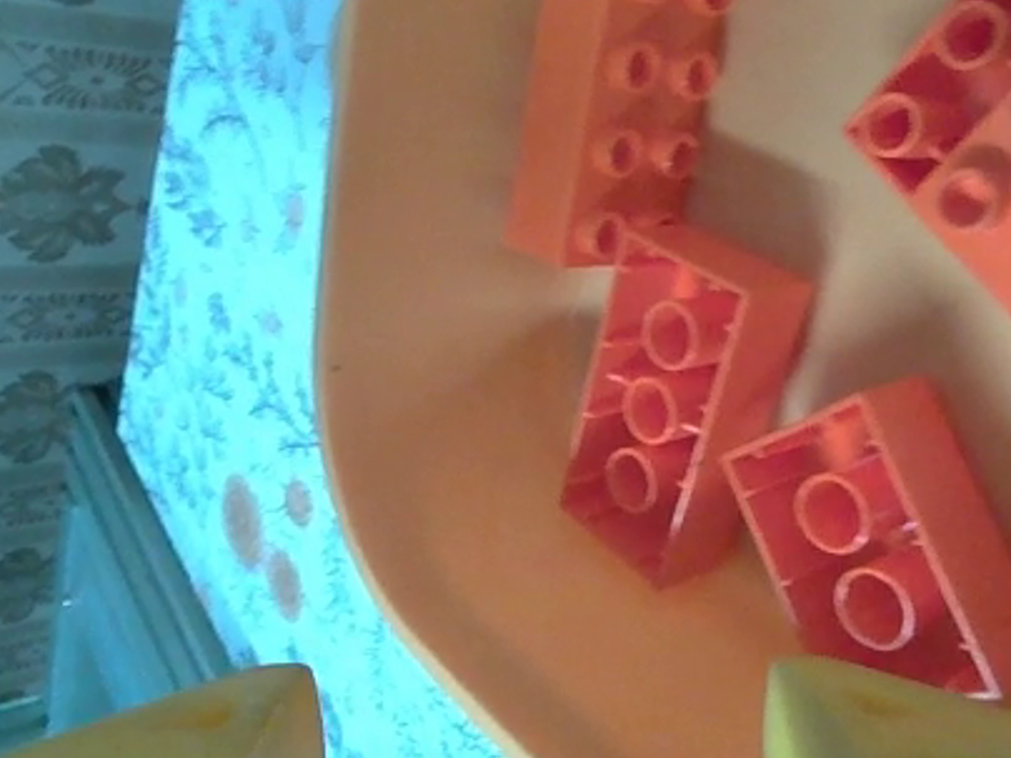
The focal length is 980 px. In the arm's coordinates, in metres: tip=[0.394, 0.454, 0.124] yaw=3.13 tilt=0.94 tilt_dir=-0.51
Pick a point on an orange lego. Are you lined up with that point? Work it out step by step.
Orange lego: at (636, 1)
Going straight down, the gripper lands at: (954, 550)
Gap right in the picture ~ -0.054 m
Gap up in the picture ~ 0.092 m
Picture right, in the arm's axes = (cos(yaw), sin(yaw)) = (cos(3.13), sin(3.13)) = (-1.000, 0.012)
Picture up, in the arm's axes = (-sin(yaw), cos(yaw)) = (-0.012, -1.000)
Move = gap right * picture right + gap up * picture up = -0.054 * (-1.000, 0.012) + 0.092 * (-0.012, -1.000) = (0.053, -0.093) m
Target = tip + move = (0.394, 0.454) + (0.053, -0.093) = (0.447, 0.361) m
Distance to move = sqrt(0.053**2 + (-0.093)**2) = 0.107 m
Lined up (within 0.02 m)? 0.107 >= 0.02, so no
